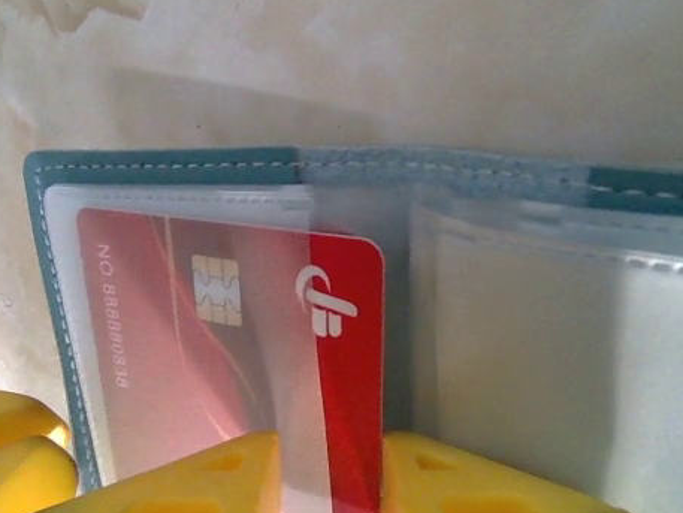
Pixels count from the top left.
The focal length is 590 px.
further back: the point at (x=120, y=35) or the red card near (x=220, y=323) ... the point at (x=120, y=35)
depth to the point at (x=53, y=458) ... 4.6 inches
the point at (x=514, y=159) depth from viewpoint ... 2.9 inches
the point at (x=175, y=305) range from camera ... 3.9 inches
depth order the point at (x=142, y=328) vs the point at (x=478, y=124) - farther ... the point at (x=142, y=328)
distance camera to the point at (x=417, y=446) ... 3.3 inches
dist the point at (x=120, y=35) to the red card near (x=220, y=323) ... 2.6 inches
